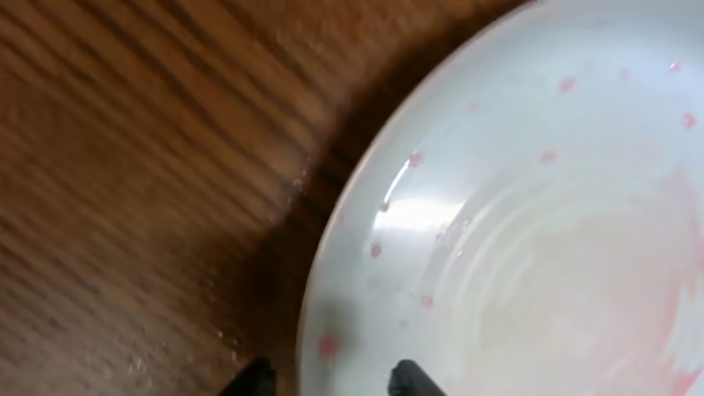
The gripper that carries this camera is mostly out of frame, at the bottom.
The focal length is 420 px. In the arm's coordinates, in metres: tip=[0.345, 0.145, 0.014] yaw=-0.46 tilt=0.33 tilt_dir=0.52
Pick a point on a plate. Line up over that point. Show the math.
Plate: pixel (527, 267)
Where the gripper would land: (319, 344)
Offset right in the picture: about 0.062 m
Offset up in the picture: about 0.019 m
Picture right, in the arm's axes = (cos(yaw), sin(yaw)) = (cos(-0.46), sin(-0.46)) = (0.896, -0.444)
Picture up, in the arm's axes = (-sin(yaw), cos(yaw)) = (0.444, 0.896)
Move = offset right * picture right + offset up * picture up = 0.062 * (0.896, -0.444) + 0.019 * (0.444, 0.896) = (0.064, -0.011) m
Target = tip + move = (0.345, 0.145) + (0.064, -0.011) = (0.409, 0.134) m
Length of the move = sqrt(0.064^2 + (-0.011)^2) = 0.065 m
Already lined up (within 0.02 m)? 0.065 >= 0.02, so no
